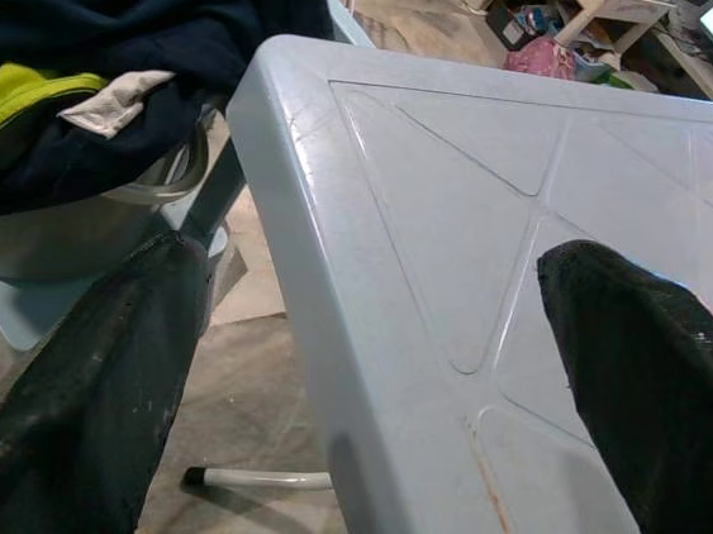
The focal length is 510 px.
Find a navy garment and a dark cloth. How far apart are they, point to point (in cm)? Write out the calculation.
Navy garment: at (109, 1), depth ≈ 37.8 cm
Dark cloth: at (47, 161), depth ≈ 31.6 cm
Offset across the image ≈ 12.8 cm
Depth offset = 37.8 - 31.6 = 6.2 cm
Straight-line distance = √(offset across the image² + depth offset²) = √(12.8² + 6.2²) = 14.2 cm
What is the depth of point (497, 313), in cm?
19.4
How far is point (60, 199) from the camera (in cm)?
33.4
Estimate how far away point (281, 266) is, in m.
0.193
